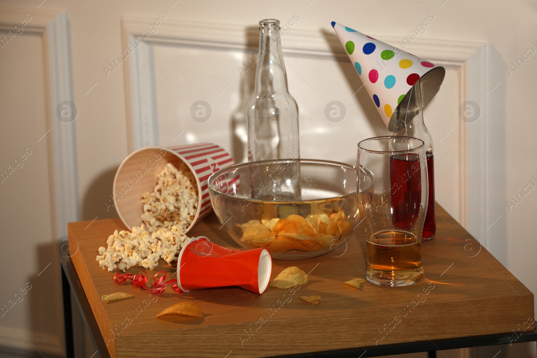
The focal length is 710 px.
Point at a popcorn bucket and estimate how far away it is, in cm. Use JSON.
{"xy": [151, 167], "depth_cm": 94.4}
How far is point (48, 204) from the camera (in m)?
1.123
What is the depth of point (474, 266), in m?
0.785
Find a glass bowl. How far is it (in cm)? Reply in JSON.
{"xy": [287, 205], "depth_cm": 77.6}
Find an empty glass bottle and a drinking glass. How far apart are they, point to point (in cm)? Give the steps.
Empty glass bottle: at (274, 113), depth ≈ 98.3 cm
Drinking glass: at (393, 207), depth ≈ 72.6 cm
Offset across the image ≈ 16.9 cm
Depth offset = 98.3 − 72.6 = 25.7 cm
Straight-line distance = √(offset across the image² + depth offset²) = √(16.9² + 25.7²) = 30.8 cm
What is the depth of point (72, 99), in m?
1.083
